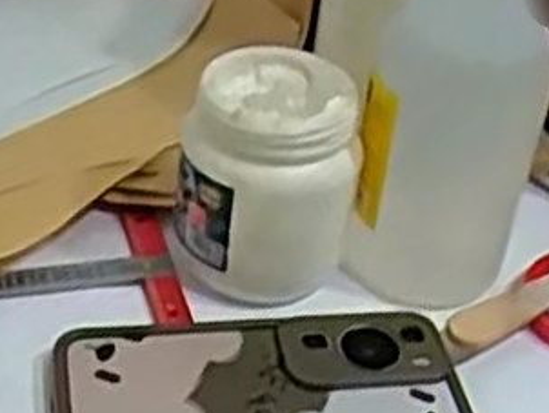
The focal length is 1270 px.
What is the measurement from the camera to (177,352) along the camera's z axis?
51.8 cm

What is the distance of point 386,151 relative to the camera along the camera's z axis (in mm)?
535

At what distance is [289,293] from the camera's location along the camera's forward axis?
1.860ft

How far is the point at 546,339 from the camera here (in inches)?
21.98

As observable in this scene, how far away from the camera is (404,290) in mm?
596

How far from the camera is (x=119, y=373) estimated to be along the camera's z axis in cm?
50.5

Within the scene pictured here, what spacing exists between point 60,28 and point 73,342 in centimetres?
27.3

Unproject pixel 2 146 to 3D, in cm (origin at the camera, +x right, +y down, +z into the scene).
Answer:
(-12.8, -2.8, 59.6)

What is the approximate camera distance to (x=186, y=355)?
516 millimetres

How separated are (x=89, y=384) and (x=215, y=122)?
117 millimetres

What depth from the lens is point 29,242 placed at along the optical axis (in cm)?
57.2

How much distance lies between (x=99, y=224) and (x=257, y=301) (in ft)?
0.29

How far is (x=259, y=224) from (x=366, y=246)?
0.229 ft

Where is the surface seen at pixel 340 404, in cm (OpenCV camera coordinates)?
(2.6, 7.9, 50.6)

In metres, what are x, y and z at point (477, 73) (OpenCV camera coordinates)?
(0.082, -0.053, 0.510)

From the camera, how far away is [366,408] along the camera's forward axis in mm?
506

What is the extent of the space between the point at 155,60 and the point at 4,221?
0.15m
